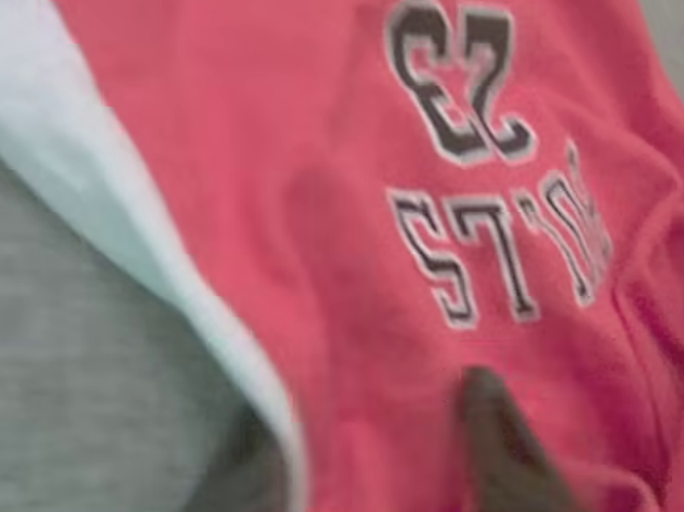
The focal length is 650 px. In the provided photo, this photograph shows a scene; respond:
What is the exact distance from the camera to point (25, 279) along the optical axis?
0.082 meters

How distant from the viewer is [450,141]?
0.398ft

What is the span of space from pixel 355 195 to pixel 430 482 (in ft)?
0.153

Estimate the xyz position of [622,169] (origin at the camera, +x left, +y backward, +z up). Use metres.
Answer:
(-0.064, -0.147, 0.020)

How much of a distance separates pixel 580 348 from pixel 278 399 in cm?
6.1

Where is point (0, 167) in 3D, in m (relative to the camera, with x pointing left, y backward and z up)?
(0.043, -0.086, 0.011)

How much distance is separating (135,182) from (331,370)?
39 mm

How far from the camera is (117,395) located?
0.273 feet

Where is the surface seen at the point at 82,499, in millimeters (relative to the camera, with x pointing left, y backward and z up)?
(32, -78, -30)

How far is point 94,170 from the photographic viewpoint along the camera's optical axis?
0.090m

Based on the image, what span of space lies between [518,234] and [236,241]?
5.4cm

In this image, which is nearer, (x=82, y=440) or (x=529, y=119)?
(x=82, y=440)

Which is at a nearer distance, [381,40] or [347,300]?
[347,300]

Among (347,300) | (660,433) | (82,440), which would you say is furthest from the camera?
(660,433)

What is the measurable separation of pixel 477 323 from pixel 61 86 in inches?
2.91

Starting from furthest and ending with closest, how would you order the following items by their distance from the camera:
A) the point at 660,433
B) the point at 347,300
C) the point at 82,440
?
1. the point at 660,433
2. the point at 347,300
3. the point at 82,440

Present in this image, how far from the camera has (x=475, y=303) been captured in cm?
11.3

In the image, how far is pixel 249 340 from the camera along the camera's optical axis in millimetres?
92

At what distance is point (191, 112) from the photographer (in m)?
0.101

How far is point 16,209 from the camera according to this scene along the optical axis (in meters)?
0.084

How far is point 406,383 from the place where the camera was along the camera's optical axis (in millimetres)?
100
